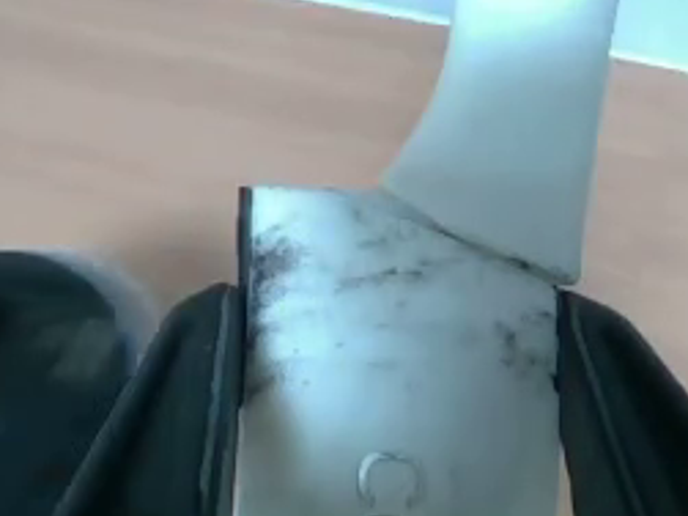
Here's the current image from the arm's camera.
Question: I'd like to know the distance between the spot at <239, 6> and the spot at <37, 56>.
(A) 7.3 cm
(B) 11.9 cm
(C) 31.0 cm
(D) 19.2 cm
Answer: D

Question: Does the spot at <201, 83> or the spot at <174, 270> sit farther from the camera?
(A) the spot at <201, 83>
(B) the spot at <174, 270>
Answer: A

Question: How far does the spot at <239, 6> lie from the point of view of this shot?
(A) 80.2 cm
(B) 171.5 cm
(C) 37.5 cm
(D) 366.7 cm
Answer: A

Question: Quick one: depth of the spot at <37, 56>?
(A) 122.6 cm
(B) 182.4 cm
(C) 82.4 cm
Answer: C

